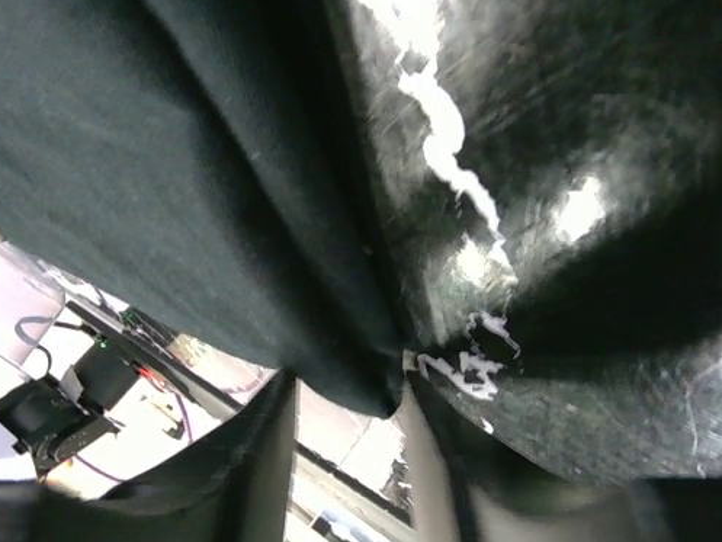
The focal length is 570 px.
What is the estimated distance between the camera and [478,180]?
0.08 metres

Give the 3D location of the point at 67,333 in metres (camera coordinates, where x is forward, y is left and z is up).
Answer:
(0.586, 0.307, -0.065)

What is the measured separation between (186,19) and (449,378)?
0.10m

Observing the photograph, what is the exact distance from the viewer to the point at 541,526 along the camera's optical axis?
1.68 inches

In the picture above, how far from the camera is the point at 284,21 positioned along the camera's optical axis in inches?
3.08

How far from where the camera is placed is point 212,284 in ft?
0.43

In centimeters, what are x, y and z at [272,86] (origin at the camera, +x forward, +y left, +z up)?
(7.9, 1.2, 2.5)

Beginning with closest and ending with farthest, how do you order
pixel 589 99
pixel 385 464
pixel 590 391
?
pixel 589 99 → pixel 590 391 → pixel 385 464

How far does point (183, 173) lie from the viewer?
0.320 ft

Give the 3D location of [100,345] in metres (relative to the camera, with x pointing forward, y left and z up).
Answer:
(0.592, 0.275, -0.078)

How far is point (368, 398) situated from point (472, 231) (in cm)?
6.4

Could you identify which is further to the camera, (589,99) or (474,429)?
(474,429)

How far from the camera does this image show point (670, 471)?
10.6 centimetres

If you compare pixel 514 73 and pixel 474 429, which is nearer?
pixel 514 73

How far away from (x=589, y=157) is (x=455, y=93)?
17 mm

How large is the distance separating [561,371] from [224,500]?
2.53 inches

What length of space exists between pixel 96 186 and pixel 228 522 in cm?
9.9

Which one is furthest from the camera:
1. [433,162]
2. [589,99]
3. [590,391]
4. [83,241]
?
[83,241]

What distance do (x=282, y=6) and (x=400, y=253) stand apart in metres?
0.05

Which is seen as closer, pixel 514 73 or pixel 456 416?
pixel 514 73

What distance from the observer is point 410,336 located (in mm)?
133

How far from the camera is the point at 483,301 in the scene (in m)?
0.10

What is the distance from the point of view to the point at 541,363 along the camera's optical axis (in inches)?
4.13
